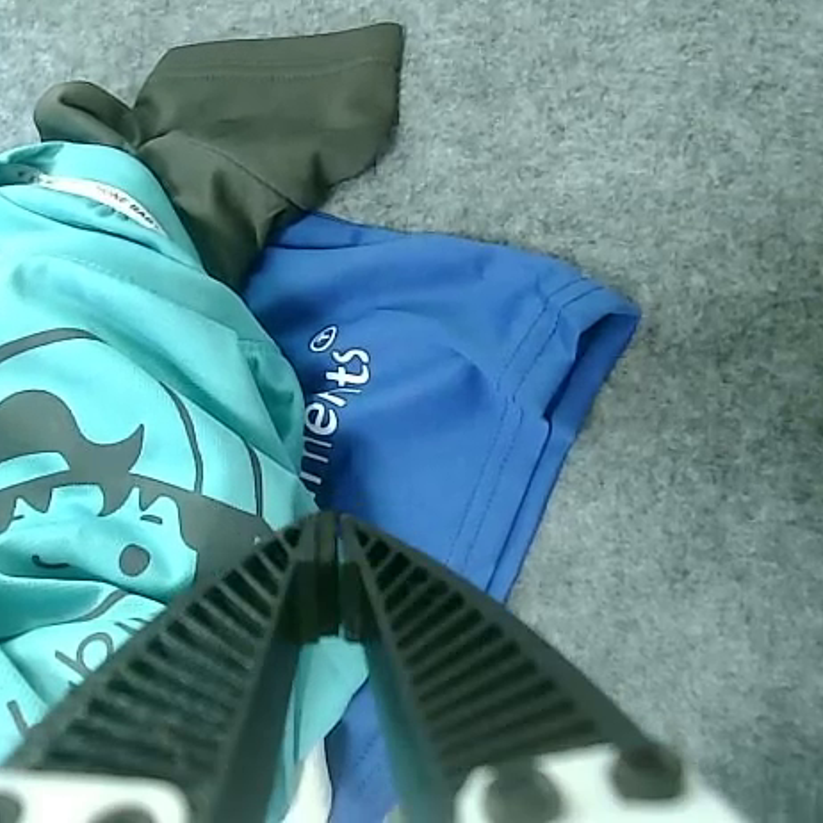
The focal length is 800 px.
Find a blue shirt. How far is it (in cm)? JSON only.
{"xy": [437, 398], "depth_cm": 28.5}
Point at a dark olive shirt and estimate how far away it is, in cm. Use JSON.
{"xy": [271, 109], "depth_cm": 32.7}
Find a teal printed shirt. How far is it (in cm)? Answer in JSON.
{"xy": [29, 431], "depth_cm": 26.2}
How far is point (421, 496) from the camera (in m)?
0.293
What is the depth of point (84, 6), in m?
0.368
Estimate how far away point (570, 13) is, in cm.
31.2
